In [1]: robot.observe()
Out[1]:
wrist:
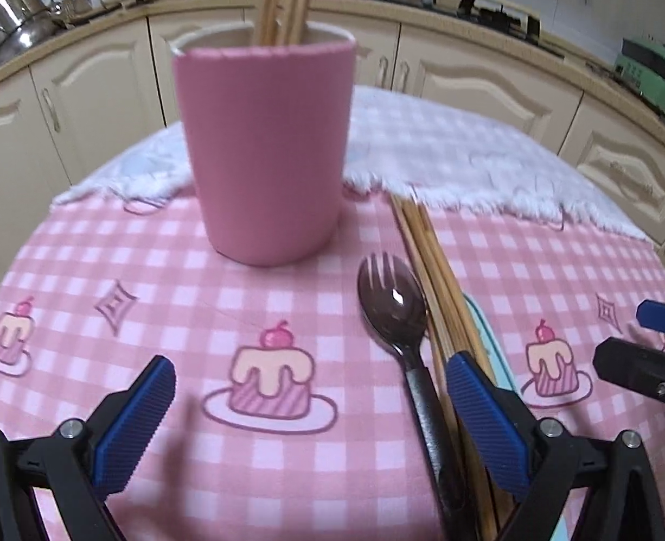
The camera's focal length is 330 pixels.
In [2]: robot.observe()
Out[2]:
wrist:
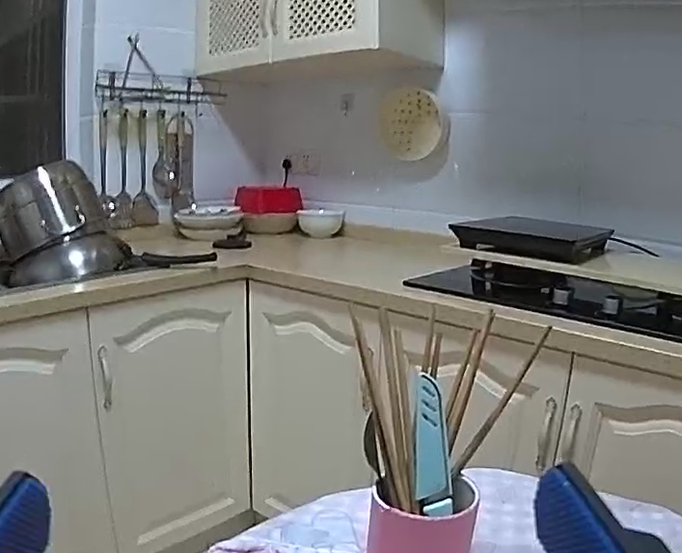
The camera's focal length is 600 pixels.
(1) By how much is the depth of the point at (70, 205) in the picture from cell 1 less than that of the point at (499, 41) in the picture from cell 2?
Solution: 52.9 inches
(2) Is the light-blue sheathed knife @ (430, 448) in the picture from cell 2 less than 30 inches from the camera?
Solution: yes
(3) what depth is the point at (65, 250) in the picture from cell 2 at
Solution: about 49.9 inches
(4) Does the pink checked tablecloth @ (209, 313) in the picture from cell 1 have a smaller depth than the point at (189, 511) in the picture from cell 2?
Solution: yes
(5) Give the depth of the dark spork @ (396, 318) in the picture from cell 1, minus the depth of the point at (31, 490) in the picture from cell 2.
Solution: 2.0 inches
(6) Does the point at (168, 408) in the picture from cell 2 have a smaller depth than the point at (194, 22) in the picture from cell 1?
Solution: no
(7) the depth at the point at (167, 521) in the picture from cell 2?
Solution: about 54.1 inches
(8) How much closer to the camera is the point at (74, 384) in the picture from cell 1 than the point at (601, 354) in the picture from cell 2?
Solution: 31.2 inches
